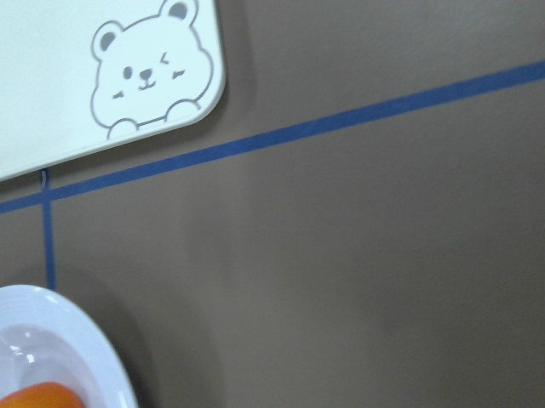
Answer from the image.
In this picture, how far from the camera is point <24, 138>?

35.5 cm

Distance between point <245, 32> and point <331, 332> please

21.2 cm

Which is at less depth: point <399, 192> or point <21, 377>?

point <399, 192>

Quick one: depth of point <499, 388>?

20.4 cm

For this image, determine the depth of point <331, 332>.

24.0 cm

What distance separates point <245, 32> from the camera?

28.1 cm

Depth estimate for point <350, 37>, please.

25.1 cm

